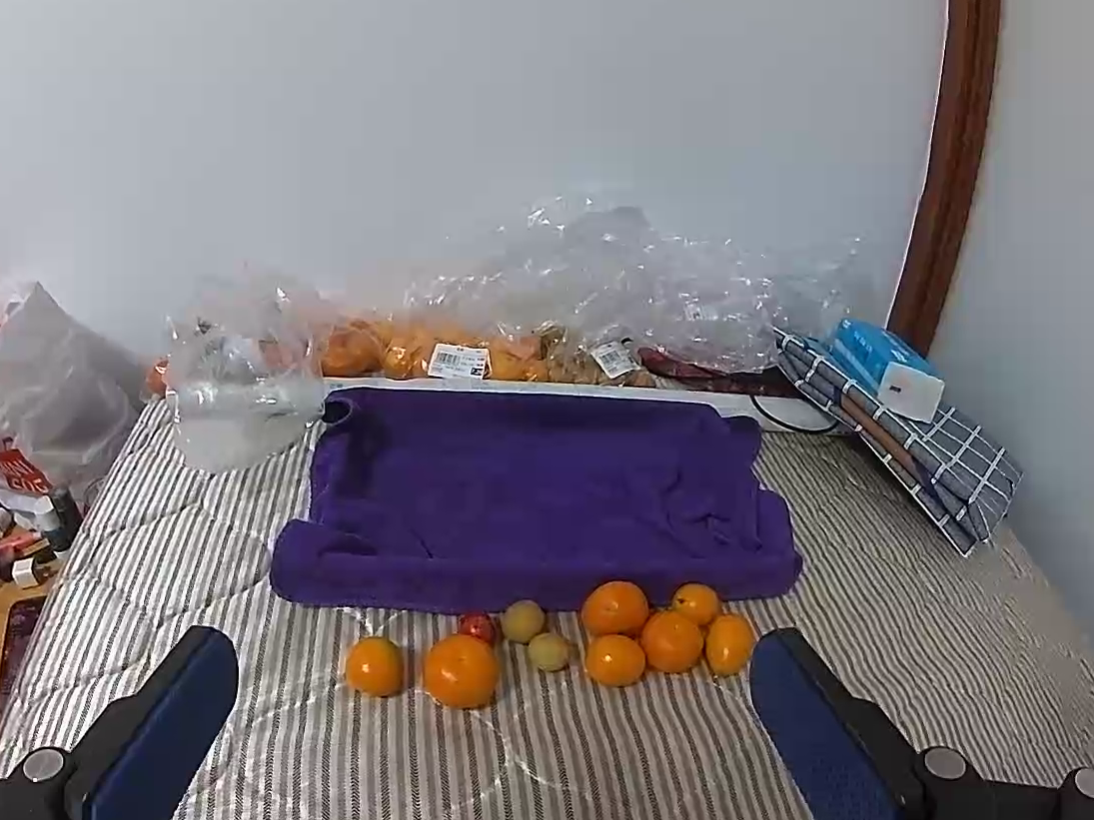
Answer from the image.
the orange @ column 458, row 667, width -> About 4.0 centimetres.
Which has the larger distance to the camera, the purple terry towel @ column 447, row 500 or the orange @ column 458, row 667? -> Looks like the purple terry towel.
